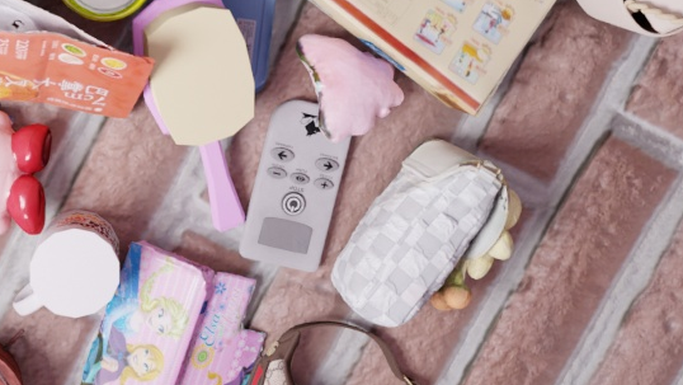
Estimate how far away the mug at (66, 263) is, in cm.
101.0
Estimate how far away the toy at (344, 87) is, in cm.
102.9
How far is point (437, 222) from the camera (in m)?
0.97
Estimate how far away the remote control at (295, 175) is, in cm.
105.3
